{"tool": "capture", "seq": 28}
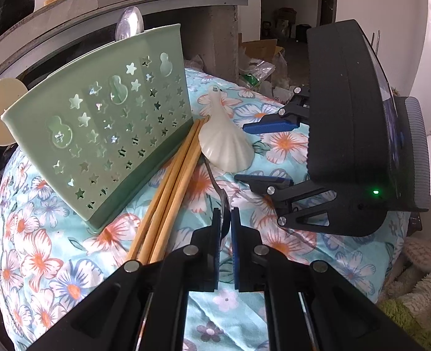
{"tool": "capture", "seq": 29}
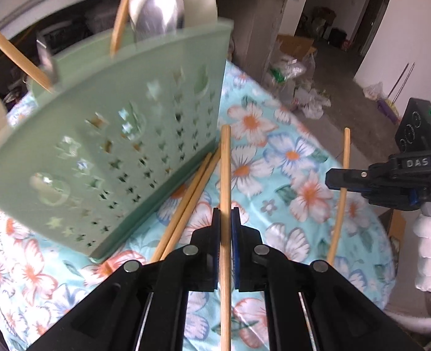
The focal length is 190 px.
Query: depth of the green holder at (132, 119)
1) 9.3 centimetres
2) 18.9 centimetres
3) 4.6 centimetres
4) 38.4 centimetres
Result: 1
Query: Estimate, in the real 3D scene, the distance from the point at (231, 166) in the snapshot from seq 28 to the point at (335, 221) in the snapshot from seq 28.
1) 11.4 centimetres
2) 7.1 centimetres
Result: 1
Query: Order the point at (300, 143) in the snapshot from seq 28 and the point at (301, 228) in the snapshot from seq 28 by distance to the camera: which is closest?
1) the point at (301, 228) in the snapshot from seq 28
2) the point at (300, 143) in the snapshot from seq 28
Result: 1
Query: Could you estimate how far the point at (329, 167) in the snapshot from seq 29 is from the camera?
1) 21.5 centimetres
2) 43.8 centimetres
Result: 1
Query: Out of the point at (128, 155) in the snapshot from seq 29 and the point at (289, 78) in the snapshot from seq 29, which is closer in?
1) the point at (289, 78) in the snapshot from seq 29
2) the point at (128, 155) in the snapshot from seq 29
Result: 2
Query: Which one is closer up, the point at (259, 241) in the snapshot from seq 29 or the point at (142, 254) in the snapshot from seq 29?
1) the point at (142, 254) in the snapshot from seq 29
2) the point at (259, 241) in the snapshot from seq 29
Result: 2
